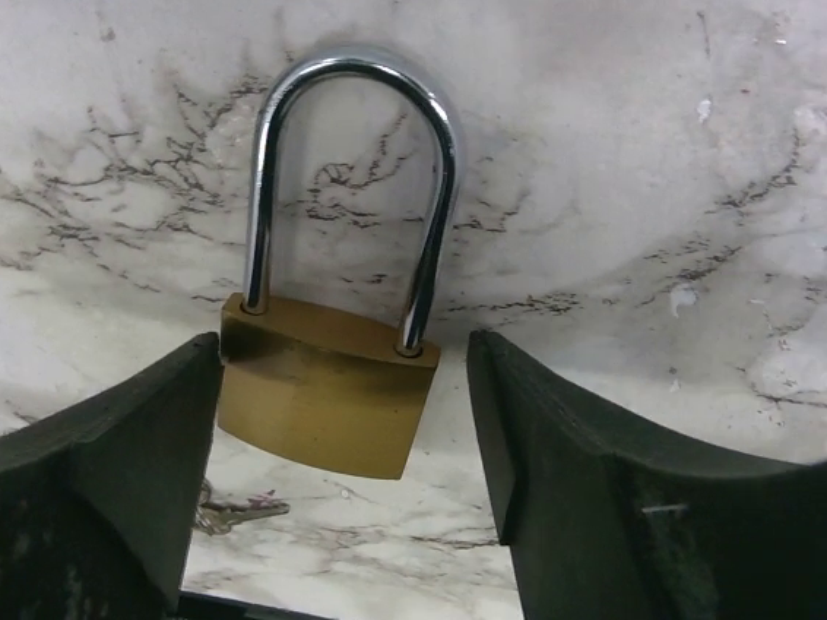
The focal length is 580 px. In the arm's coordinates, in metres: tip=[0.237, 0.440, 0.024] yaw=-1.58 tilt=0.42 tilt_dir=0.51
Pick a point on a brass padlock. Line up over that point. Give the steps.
Brass padlock: at (323, 386)
Going straight down, the gripper lands at: (347, 348)
Offset right in the picture ≈ -0.004 m
Offset up in the picture ≈ -0.008 m
Picture right, in the arm's axes = (cos(yaw), sin(yaw)) = (cos(-1.58), sin(-1.58)) = (-0.009, -1.000)
Picture up, in the arm's axes = (-sin(yaw), cos(yaw)) = (1.000, -0.009)
Move = offset right · picture right + offset up · picture up = -0.004 · (-0.009, -1.000) + (-0.008) · (1.000, -0.009) = (-0.008, 0.004) m
New position = tip + move = (0.237, 0.440) + (-0.008, 0.004) = (0.229, 0.444) m
Distance to move = √((-0.008)² + 0.004²) = 0.009 m
Already lined up (within 0.02 m)? 0.009 < 0.02, so yes
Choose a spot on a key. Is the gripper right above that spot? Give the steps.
Key: at (231, 511)
Going straight down, the gripper lands at: (347, 348)
Offset right in the picture ≈ -0.052 m
Offset up in the picture ≈ -0.092 m
Picture right, in the arm's axes = (cos(yaw), sin(yaw)) = (cos(-1.58), sin(-1.58)) = (-0.009, -1.000)
Picture up, in the arm's axes = (-sin(yaw), cos(yaw)) = (1.000, -0.009)
Move = offset right · picture right + offset up · picture up = -0.052 · (-0.009, -1.000) + (-0.092) · (1.000, -0.009) = (-0.092, 0.053) m
New position = tip + move = (0.237, 0.440) + (-0.092, 0.053) = (0.145, 0.493) m
Distance to move = √((-0.092)² + 0.053²) = 0.106 m
Lined up (within 0.02 m)? 0.106 ≥ 0.02, so no
